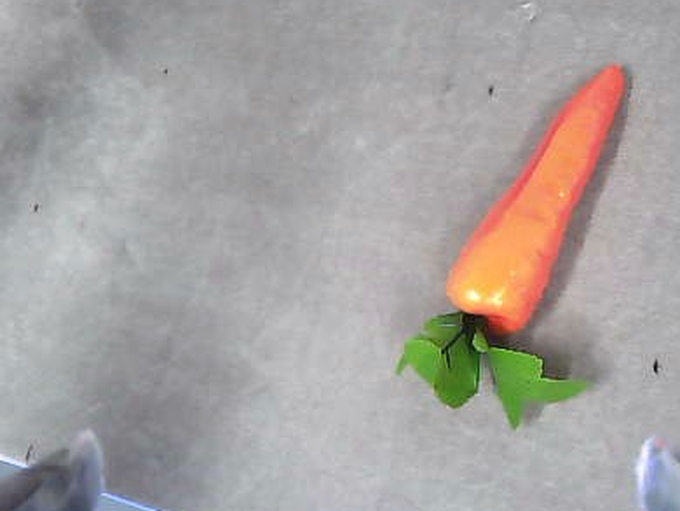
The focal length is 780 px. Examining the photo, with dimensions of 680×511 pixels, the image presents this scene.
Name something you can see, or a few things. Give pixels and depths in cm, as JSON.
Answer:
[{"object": "carrot", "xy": [537, 208], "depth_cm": 35.2}]

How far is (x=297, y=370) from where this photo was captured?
0.408 m

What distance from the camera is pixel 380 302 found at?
40.1 cm

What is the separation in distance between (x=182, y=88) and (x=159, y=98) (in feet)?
0.056

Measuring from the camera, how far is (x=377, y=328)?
39.7 centimetres

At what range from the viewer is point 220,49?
1.646 ft

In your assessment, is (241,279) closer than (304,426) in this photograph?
No

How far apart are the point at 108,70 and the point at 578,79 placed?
0.308 meters

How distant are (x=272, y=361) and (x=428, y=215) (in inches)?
4.43

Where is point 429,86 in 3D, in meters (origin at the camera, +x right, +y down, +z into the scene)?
(0.049, -0.091, 0.430)

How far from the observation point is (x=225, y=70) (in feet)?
1.620

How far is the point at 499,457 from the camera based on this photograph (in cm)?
35.2

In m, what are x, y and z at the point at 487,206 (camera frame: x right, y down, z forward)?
(0.074, -0.025, 0.394)

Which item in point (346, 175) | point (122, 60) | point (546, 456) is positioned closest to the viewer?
point (546, 456)

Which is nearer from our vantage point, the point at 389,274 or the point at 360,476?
the point at 360,476

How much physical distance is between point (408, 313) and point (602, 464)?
0.118 metres

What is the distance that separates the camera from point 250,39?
0.494 meters

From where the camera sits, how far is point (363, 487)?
37.4 cm
